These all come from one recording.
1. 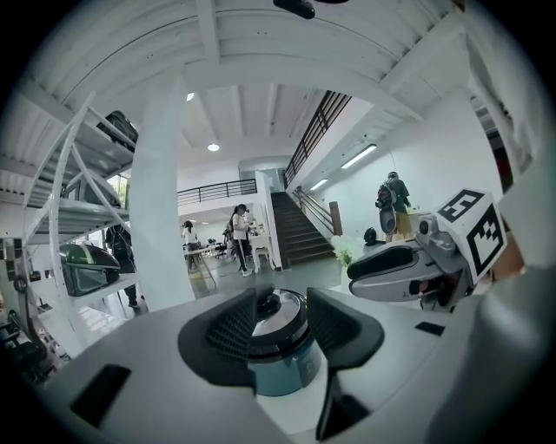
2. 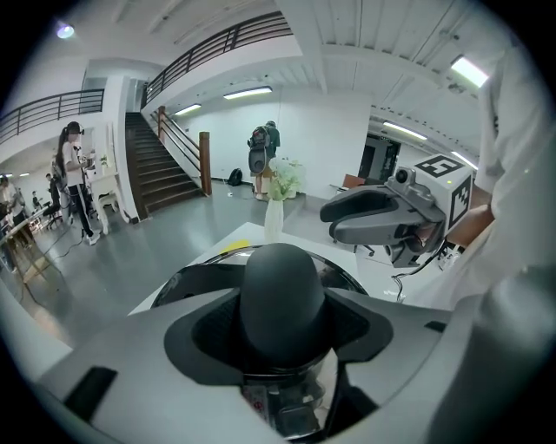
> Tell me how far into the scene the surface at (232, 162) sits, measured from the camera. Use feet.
Approx. 11 ft
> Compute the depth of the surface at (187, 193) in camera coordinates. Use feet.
Approx. 7 ft
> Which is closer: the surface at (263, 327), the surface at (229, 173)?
The surface at (263, 327)
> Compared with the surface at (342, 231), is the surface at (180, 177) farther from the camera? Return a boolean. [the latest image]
True
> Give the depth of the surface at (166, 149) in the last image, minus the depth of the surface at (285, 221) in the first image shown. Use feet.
-6 ft
